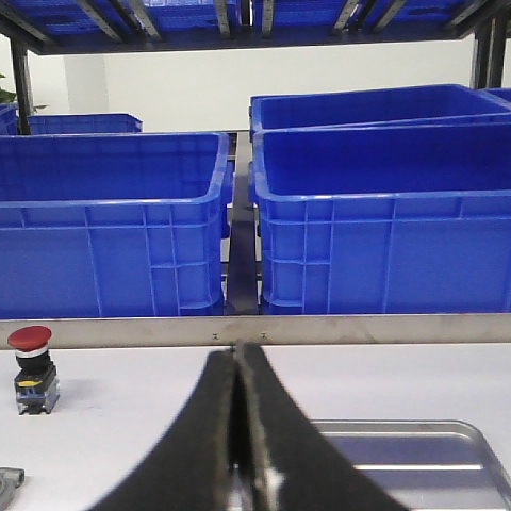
The approach depth from the fingertips to the tray at x=422, y=459 is about 230 mm.
The sideways and vertical offset from the gripper's axis to the tray at x=422, y=459 is 147 mm to the right and 231 mm down.
